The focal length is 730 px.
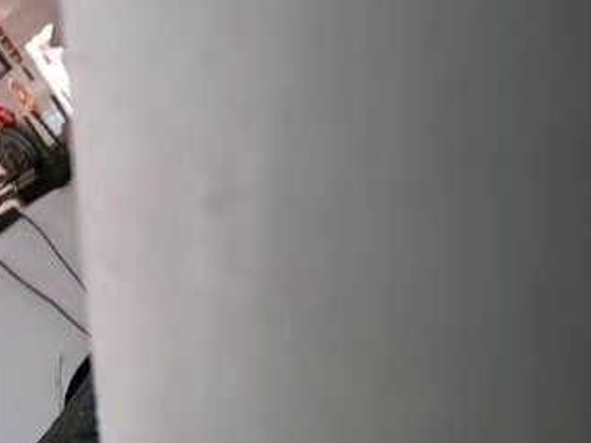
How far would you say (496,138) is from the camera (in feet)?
0.143

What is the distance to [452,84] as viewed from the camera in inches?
1.69

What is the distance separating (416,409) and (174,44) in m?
0.029

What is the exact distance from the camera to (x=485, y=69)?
43 millimetres

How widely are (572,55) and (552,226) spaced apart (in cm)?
1.0

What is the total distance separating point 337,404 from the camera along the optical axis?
0.164 feet

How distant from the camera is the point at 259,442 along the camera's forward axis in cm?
5.2

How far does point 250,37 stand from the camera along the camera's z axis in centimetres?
4.4

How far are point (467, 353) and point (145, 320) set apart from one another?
0.023 metres

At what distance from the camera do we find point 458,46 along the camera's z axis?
4.2 cm

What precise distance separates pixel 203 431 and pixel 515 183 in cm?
2.8

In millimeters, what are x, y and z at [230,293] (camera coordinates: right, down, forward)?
(-5, 5, 49)

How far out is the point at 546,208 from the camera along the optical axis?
4.5 cm

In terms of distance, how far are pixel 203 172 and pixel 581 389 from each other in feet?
0.094

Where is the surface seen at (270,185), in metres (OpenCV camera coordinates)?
(-0.002, -0.002, 0.046)

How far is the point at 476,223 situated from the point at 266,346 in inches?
0.63

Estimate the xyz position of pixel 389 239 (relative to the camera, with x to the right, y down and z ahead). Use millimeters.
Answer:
(6, 1, 46)

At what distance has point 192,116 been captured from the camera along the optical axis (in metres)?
0.047
